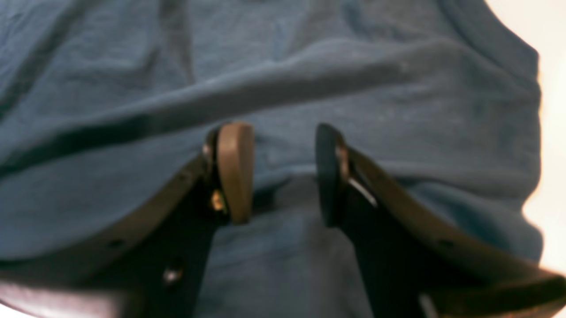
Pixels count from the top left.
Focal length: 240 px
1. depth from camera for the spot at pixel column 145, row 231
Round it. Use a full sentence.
In this image, the depth of the spot at pixel column 145, row 231 is roughly 0.06 m.
